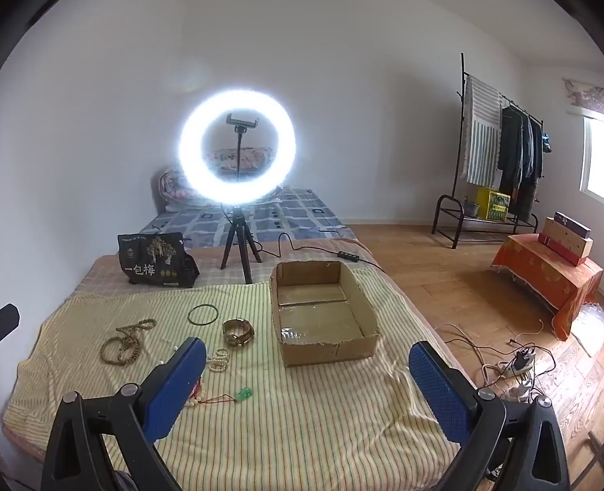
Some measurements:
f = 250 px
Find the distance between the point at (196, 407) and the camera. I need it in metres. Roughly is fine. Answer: That's 0.28 metres.
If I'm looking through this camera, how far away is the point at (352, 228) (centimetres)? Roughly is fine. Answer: The point at (352, 228) sits about 197 centimetres away.
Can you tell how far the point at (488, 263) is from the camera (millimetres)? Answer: It's about 1462 millimetres away.
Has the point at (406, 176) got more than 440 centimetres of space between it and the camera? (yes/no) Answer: no
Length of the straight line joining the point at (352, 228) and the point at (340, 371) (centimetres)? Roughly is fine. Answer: My estimate is 169 centimetres.
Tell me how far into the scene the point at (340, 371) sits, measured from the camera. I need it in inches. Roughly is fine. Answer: Somewhere near 14 inches.
